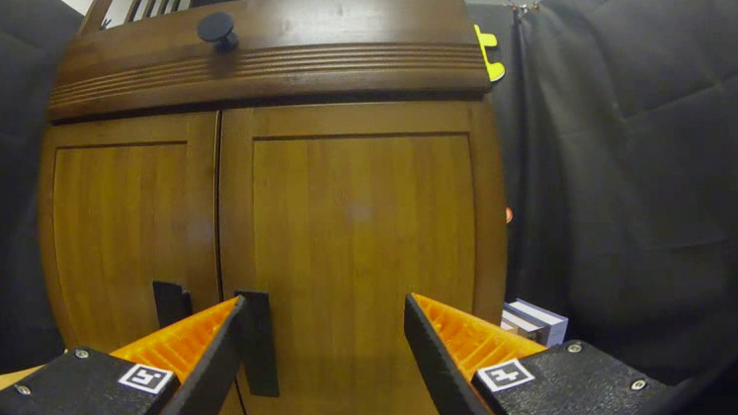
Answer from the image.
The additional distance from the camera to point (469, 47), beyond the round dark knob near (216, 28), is 0.063 m.
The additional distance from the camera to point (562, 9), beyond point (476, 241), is 0.409 m.
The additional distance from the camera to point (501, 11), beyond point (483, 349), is 0.877 m.
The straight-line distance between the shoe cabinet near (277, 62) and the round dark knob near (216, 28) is 0.075 m.
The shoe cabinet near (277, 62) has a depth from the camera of 0.273 m.
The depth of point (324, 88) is 0.276 m.
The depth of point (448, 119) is 0.291 m.
